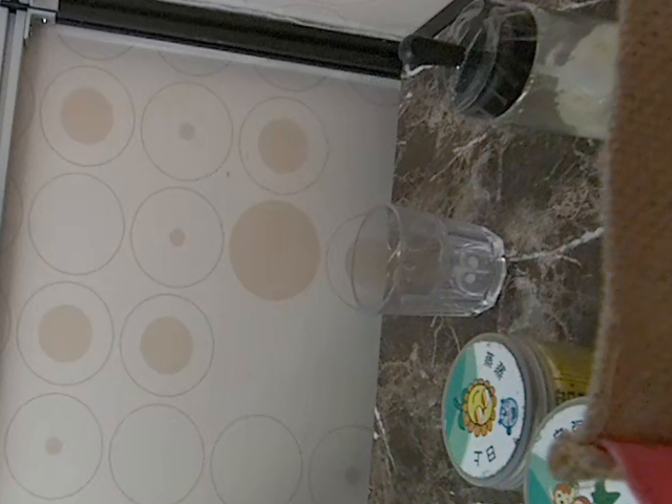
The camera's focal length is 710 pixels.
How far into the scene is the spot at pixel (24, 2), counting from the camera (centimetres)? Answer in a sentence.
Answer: From where the picture was taken, the spot at pixel (24, 2) is about 68.7 cm away.
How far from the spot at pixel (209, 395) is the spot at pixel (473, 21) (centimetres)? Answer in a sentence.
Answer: The spot at pixel (473, 21) and the spot at pixel (209, 395) sit about 44.5 cm from each other.
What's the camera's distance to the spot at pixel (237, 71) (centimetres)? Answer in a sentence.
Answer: Looking through the camera, the spot at pixel (237, 71) is about 81.3 cm away.
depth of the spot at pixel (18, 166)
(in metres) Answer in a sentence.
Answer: The z-distance from the camera to the spot at pixel (18, 166) is 0.698 m.
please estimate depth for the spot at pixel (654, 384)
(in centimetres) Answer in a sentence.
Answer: The spot at pixel (654, 384) lies at roughly 15.2 cm from the camera.
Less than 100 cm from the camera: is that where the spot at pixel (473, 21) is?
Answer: yep
